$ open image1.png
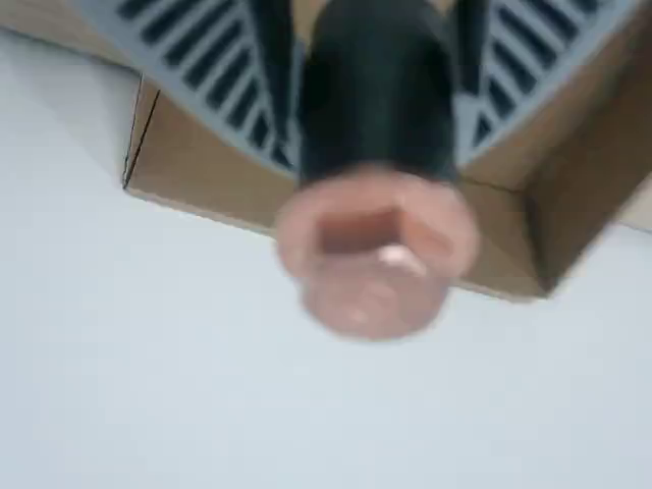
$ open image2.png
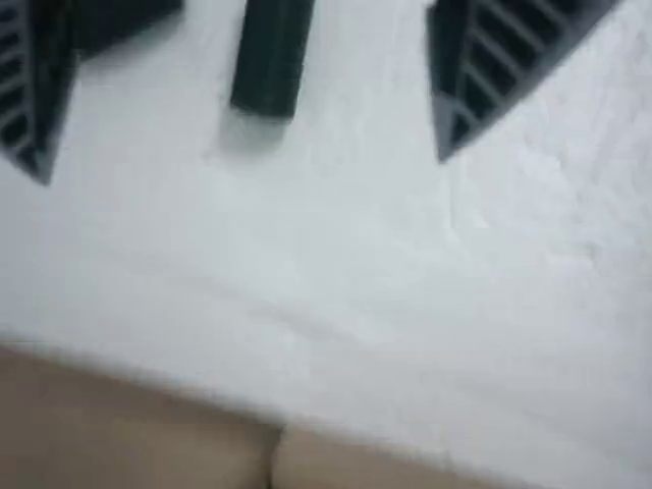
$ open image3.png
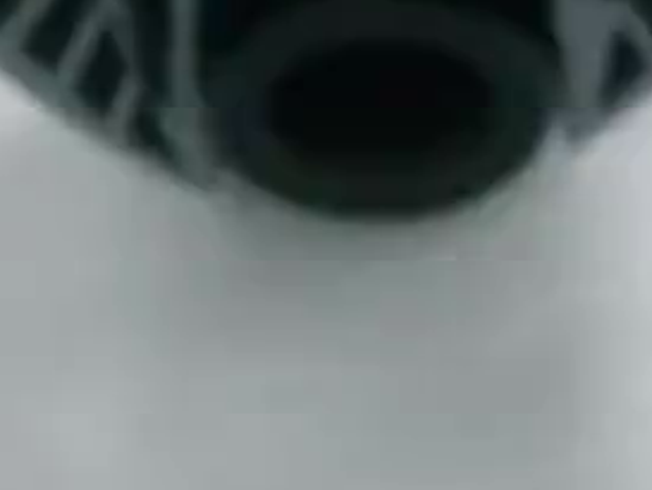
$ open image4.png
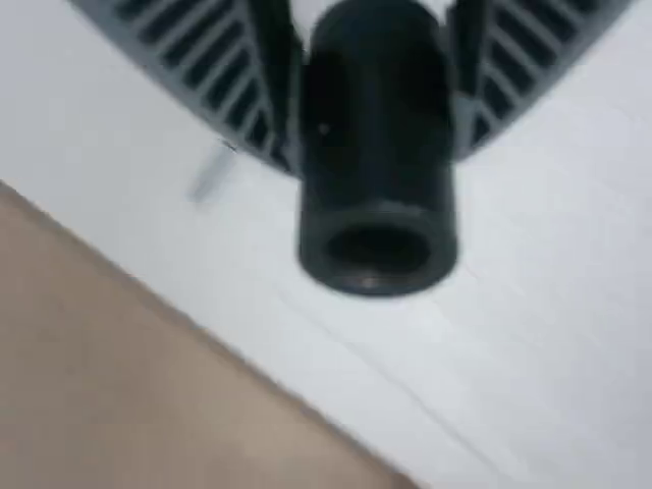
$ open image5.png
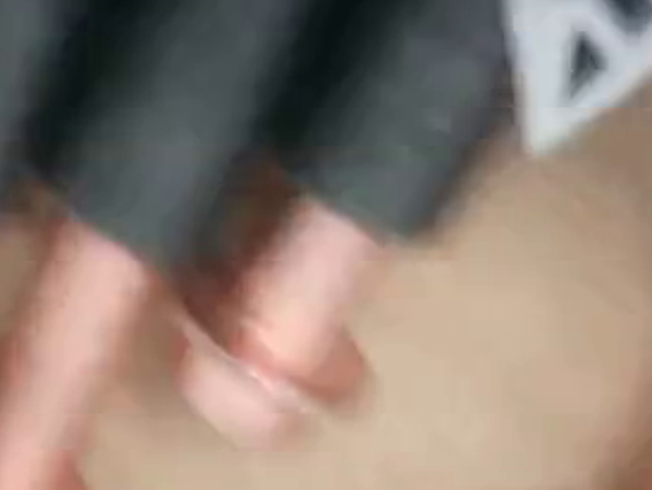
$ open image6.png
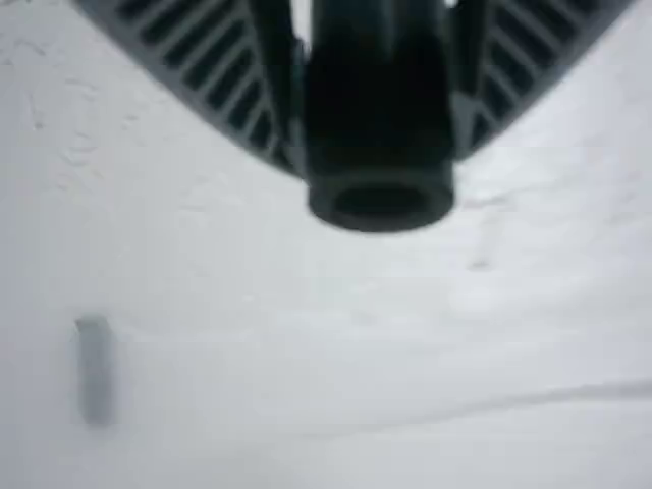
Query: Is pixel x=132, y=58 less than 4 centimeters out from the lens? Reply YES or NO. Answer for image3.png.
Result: NO
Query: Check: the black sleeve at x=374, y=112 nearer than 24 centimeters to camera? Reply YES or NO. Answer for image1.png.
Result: YES
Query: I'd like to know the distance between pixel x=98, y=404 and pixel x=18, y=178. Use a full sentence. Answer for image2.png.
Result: In the real scene, pixel x=98, y=404 and pixel x=18, y=178 are separated by 15.4 centimeters, point to point.
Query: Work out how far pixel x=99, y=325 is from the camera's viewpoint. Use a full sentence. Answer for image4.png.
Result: From the look of it, pixel x=99, y=325 is 31.8 centimeters from the camera.
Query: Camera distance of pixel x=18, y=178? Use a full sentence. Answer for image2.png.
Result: The range from the camera to pixel x=18, y=178 is 30.2 centimeters.
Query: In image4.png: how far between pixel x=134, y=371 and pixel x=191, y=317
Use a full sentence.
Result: The 3D distance between pixel x=134, y=371 and pixel x=191, y=317 comes to 5.0 centimeters.
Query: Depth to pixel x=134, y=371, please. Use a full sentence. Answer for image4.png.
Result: The camera depth at pixel x=134, y=371 is 31.4 centimeters.
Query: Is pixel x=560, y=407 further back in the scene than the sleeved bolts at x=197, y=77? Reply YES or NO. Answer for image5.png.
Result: YES
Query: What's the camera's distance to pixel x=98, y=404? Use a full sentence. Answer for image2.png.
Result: Looking through the camera, pixel x=98, y=404 is about 27.9 centimeters away.
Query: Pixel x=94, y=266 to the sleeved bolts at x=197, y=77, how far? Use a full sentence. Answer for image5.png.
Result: The distance separating pixel x=94, y=266 and the sleeved bolts at x=197, y=77 is roughly 2.5 centimeters.
